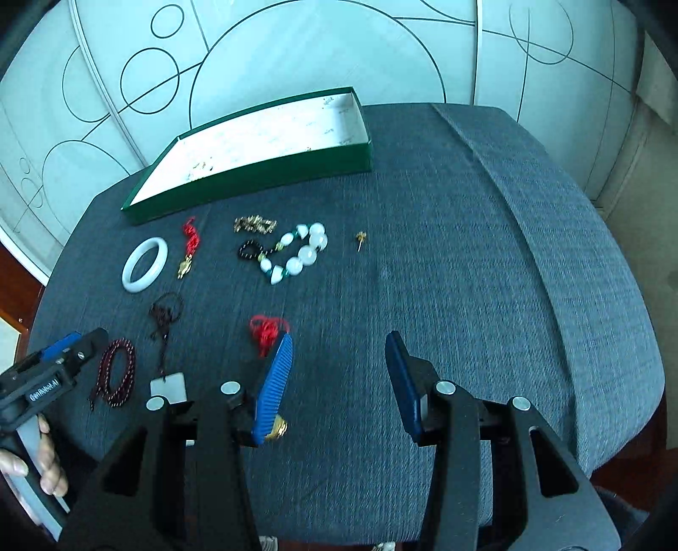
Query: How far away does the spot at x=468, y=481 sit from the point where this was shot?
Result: Maybe 0.039 meters.
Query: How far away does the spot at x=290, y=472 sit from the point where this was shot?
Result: Maybe 0.120 meters.
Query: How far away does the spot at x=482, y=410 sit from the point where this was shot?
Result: Maybe 0.069 meters.
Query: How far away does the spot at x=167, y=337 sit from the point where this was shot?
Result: Maybe 0.179 meters.
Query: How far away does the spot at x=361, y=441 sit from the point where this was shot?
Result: Maybe 0.127 meters.
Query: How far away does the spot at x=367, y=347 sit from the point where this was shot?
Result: Maybe 0.158 meters.
